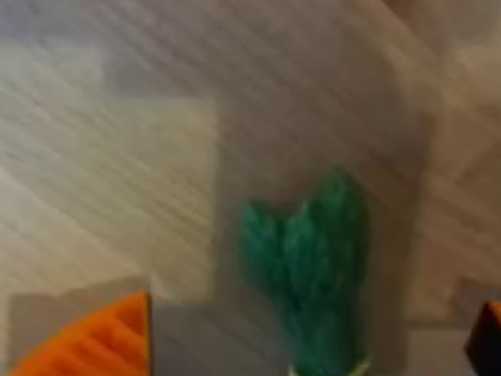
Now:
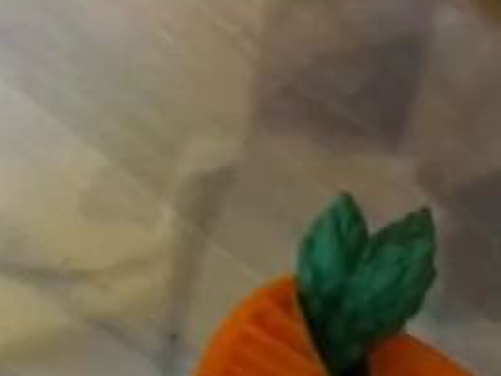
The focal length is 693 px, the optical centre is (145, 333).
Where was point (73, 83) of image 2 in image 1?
[75, 150]
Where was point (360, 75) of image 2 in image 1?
[475, 139]
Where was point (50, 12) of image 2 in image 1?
[43, 50]
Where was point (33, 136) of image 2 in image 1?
[16, 224]
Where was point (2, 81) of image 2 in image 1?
out of view
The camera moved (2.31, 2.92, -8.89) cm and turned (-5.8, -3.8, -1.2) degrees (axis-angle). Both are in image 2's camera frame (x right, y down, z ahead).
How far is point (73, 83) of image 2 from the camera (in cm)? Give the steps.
In image 1: (75, 150)
Lens distortion: small
Without the rotation = (75, 150) rotated by (5.8, 3.8, 1.2) degrees = (124, 73)
Parallax in x = 124 - 73 = 51 px
Pixels from centre = 124 - 145 = -21 px
Depth = (focal length * move right - pixels from centre * move ahead) / parallax = (693 * 2.31 - (-21) * (-8.89)) / 51 = (1600.83 - 186.69) / 51 = 1414.14 / 51 = 27.7 cm
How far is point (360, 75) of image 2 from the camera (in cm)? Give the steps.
In image 1: (475, 139)
Lens distortion: small
Without the rotation = (475, 139) rotated by (5.8, 3.8, 1.2) degrees = (551, 60)
Parallax in x = 551 - 360 = 191 px
Pixels from centre = 551 - 145 = 406 px
Depth = (focal length * move right - pixels from centre * move ahead) / parallax = (693 * 2.31 - 406 * (-8.89)) / 191 = (1600.83 - (-3609.34)) / 191 = 5210.17 / 191 = 27.3 cm
